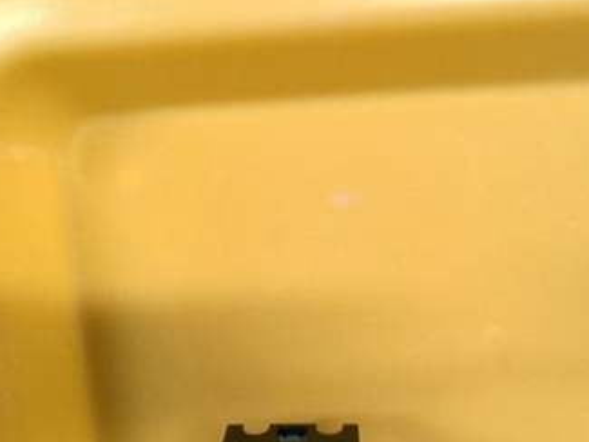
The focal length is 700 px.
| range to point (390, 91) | 160 millimetres |
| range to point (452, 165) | 161 millimetres |
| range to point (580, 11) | 134 millimetres |
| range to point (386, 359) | 167 millimetres |
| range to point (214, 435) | 172 millimetres |
